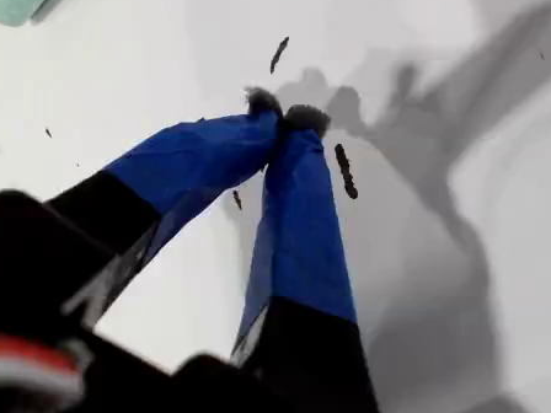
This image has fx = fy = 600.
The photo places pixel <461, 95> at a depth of 12 cm.
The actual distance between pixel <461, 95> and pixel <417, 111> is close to 1 cm.
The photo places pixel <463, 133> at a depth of 12 cm.
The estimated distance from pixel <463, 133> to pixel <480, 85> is 1 cm.
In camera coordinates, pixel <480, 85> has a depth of 12 cm.
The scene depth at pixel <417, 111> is 12 cm.
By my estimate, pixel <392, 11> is 12 cm from the camera.
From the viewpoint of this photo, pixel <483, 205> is 12 cm away.
